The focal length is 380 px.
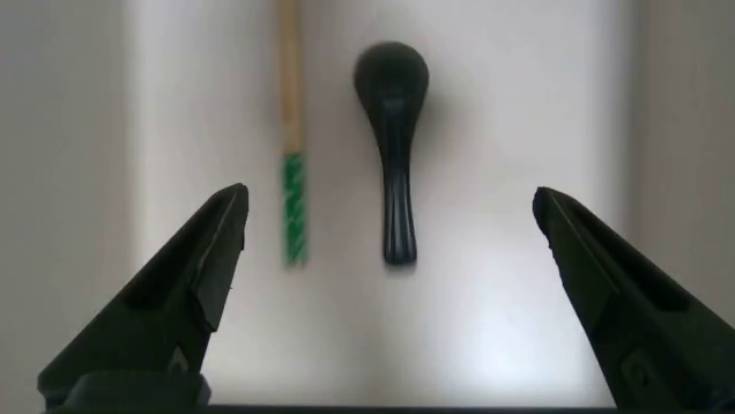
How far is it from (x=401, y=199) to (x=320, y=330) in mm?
109

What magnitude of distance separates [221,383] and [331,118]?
0.210 m

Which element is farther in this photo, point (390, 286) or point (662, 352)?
point (390, 286)

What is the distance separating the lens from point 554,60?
0.786 feet

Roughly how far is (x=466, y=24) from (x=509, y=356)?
0.738 ft

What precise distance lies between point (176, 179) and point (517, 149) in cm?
23.4

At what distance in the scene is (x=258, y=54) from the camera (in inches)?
10.20

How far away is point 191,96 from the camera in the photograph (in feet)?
0.851

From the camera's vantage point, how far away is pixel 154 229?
0.873ft

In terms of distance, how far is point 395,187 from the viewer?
0.239 m

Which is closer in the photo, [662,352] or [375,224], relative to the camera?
[662,352]

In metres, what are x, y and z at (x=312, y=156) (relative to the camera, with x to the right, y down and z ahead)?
(-0.038, -0.035, 0.260)

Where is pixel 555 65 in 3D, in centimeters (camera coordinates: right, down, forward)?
(12.0, -9.1, 24.0)

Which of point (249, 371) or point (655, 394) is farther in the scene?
point (249, 371)

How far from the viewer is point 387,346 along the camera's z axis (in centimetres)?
26.3

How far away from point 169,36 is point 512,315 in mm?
301

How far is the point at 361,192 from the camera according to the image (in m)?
0.260

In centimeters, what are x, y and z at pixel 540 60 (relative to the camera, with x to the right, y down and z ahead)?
(11.1, -9.4, 24.1)

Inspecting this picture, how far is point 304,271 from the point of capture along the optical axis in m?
0.263

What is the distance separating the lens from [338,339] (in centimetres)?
26.4

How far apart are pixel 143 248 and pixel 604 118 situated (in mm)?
319
